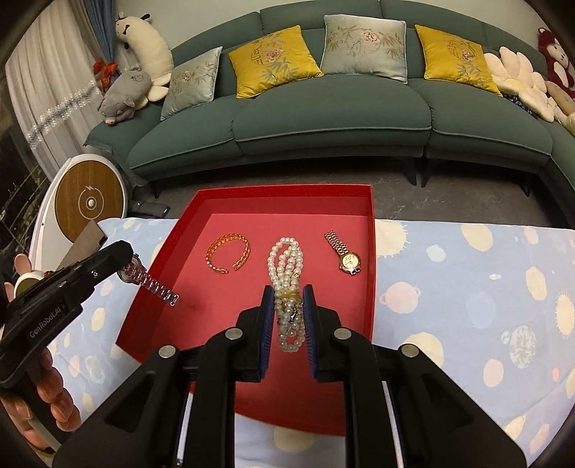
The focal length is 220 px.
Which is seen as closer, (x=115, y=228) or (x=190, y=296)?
(x=190, y=296)

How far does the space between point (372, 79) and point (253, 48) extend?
61.7 centimetres

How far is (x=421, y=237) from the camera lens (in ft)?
0.74

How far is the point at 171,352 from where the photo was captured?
0.06 metres

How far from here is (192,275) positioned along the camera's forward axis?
26.3cm

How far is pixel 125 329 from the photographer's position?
0.577ft

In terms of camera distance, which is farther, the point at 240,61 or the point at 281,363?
the point at 240,61

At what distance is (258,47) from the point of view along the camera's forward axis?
2.665ft

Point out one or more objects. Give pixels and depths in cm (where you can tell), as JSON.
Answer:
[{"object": "gold bracelet", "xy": [228, 254]}, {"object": "gold watch", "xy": [345, 257], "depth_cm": 22.4}, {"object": "blue spotted cloth", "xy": [467, 288], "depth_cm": 17.0}, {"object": "silver watch", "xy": [149, 281], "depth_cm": 15.3}, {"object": "red tray", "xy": [372, 252], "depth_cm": 18.3}]

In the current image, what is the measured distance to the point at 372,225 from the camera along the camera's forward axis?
0.664 feet

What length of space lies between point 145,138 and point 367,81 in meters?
1.08

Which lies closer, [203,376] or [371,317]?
[203,376]

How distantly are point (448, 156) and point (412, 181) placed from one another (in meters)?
0.21

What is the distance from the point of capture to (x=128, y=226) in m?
0.39

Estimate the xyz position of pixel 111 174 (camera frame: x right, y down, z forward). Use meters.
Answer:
(-0.956, -0.322, 0.887)

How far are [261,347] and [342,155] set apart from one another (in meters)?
0.77

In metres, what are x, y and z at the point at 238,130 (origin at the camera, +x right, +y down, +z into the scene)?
(-0.179, -0.372, 0.730)

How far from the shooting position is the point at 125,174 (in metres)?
0.99
